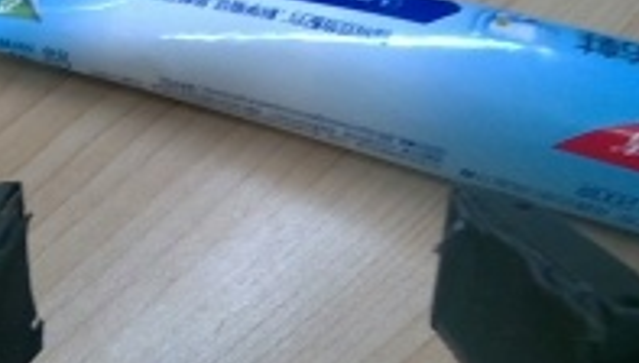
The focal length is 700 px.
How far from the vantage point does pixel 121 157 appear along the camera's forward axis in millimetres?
163

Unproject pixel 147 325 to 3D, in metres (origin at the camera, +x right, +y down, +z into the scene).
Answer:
(-0.036, 0.030, 0.141)

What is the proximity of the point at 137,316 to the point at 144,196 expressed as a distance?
0.030 meters

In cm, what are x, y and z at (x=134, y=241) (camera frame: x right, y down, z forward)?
(-4.1, 1.3, 15.1)

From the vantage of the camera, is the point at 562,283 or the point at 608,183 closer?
the point at 562,283

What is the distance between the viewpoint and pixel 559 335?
0.272ft

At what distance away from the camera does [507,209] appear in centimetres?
10.2

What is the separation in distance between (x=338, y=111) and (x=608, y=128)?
5.2 cm

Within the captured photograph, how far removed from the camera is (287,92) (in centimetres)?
15.7

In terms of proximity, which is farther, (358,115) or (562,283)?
(358,115)

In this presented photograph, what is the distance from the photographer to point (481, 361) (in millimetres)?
100

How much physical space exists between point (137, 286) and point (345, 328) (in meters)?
0.045

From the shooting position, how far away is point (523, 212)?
0.332ft

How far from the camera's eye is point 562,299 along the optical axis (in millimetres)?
82

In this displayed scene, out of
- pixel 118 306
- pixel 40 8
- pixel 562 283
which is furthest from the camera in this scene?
pixel 40 8

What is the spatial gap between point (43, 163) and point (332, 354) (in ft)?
0.261

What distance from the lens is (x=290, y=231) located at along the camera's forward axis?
6.29 inches

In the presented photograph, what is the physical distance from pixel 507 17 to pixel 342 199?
51mm

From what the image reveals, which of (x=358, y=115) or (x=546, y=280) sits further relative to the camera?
(x=358, y=115)

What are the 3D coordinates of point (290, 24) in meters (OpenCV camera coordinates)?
(-0.007, -0.033, 0.155)

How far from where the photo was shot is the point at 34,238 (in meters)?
0.147

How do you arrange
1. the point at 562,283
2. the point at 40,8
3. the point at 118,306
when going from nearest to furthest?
the point at 562,283, the point at 118,306, the point at 40,8
